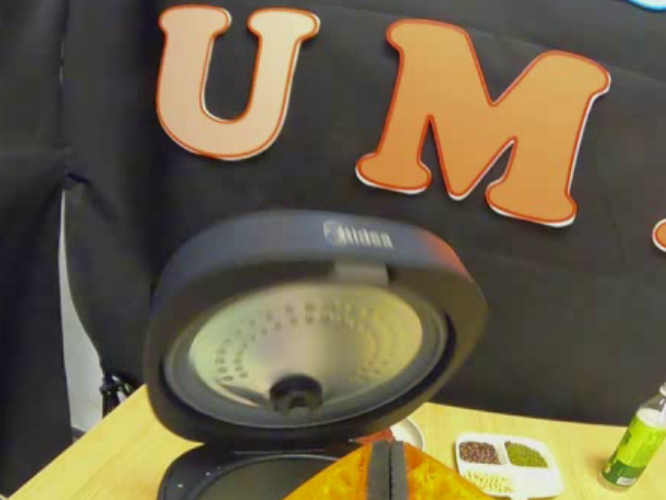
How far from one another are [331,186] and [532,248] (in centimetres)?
36.3

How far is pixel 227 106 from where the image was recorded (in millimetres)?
832

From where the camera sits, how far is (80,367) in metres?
1.081

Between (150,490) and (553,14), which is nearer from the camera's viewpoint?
(150,490)

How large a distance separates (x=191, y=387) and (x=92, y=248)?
837mm

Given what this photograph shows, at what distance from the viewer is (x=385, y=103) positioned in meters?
0.756

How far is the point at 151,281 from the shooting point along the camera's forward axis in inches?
43.04

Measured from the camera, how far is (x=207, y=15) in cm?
78.8

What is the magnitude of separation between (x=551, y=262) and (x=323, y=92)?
0.508 meters

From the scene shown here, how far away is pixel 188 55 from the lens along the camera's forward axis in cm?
82.4

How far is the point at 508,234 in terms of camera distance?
2.524 ft

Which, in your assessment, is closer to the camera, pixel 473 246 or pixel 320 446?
pixel 320 446

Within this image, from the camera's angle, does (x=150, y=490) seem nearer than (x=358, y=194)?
Yes

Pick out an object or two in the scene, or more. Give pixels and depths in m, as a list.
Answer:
- round cooker (305,373): 0.349 m

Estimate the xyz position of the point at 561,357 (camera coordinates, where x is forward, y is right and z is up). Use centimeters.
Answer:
(80.0, 41.6, -22.7)

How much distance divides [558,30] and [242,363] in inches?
29.23

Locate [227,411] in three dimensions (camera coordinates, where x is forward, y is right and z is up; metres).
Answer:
(0.352, -0.084, -0.142)

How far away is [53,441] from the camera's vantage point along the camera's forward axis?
98.6 cm
